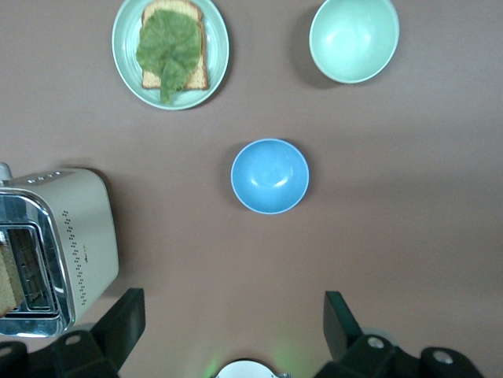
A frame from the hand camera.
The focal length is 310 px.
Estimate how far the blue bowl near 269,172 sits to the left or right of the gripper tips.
right: 3.9 cm
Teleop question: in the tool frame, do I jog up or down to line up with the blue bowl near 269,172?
up
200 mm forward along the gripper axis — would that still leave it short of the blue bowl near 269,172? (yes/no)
yes
